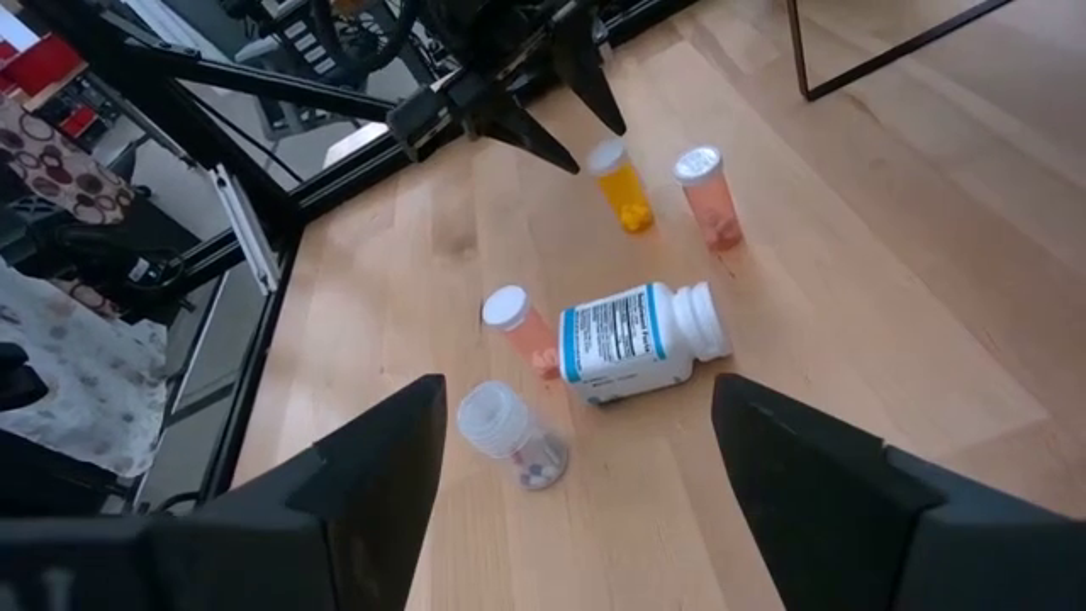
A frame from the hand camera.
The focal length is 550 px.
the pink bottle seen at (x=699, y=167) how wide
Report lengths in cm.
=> 2.3 cm
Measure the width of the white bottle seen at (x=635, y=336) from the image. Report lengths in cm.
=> 5.2 cm
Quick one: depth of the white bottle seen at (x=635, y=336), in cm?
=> 27.4 cm
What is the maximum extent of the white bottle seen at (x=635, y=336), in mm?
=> 81 mm
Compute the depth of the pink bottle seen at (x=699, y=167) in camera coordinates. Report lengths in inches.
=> 11.7 in
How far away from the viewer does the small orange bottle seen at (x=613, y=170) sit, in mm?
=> 347 mm
